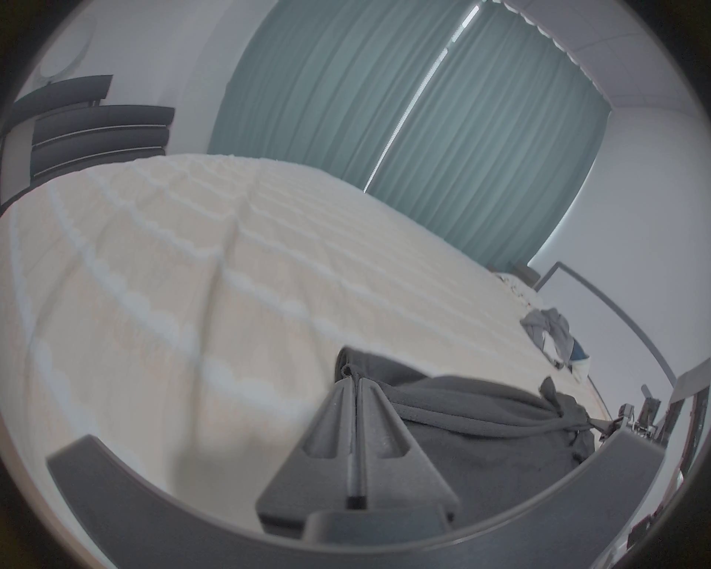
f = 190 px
### depth of the surface at (251, 134)
(1) 1.281 m
(2) 1.810 m
(3) 0.906 m
(1)

### The surface at (291, 395) vs the surface at (461, 267), which is nearer the lens?
(1) the surface at (291, 395)
(2) the surface at (461, 267)
(1)

### distance from camera to the surface at (478, 201)?
(1) 1.267 m
(2) 1.792 m
(3) 2.533 m
(1)

### What's farther from the viewpoint: the surface at (526, 279) or the surface at (317, 375)?
(1) the surface at (317, 375)
(2) the surface at (526, 279)
(2)

### Is the surface at (277, 330) nearer than 0.3 m to the camera or not?
(1) No
(2) Yes
(2)

